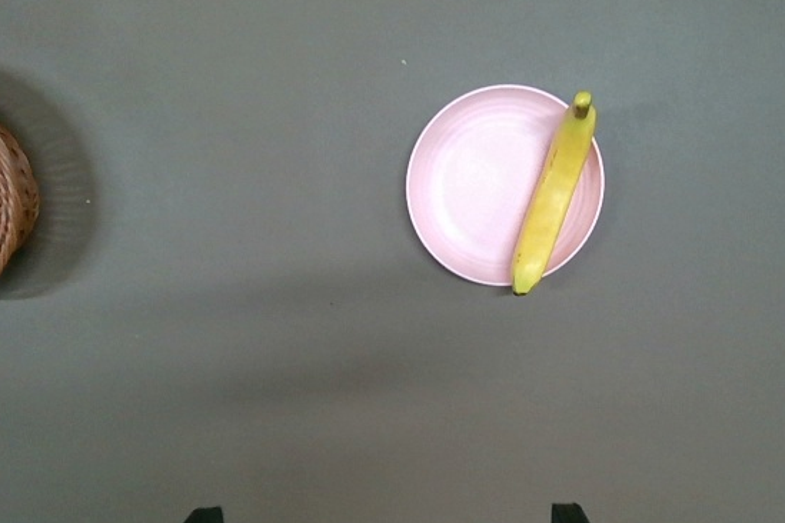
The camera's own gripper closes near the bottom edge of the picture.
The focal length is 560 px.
Query: Measure how far the banana located at (572, 139) is from the gripper's fingertips. I need it in centimetres.
Result: Estimated at 43.3cm.
